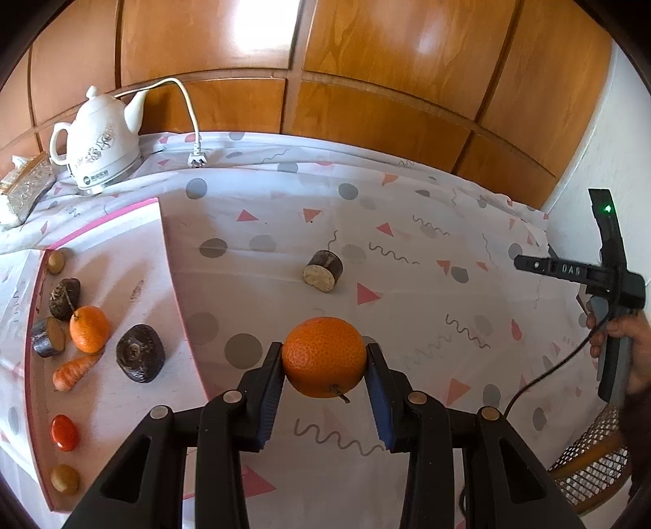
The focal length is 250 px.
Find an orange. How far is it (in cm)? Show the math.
Pixel: (324, 356)
Edge pixels: (281, 356), (366, 358)
Size in pixels = √((366 - 281)² + (358 - 356)²) = 85 px
Physical size ≈ 3.5 cm
Distance from the camera = focal length × physical size / size in pixels = 250 × 3.5 / 85 = 10.3 cm
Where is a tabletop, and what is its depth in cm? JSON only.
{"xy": [407, 228], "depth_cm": 34.9}
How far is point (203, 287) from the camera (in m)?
0.216
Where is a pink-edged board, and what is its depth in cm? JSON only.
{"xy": [144, 262], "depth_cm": 21.5}
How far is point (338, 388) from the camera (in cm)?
9.5
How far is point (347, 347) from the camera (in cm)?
9.8
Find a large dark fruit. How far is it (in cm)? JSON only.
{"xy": [140, 352], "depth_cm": 14.1}
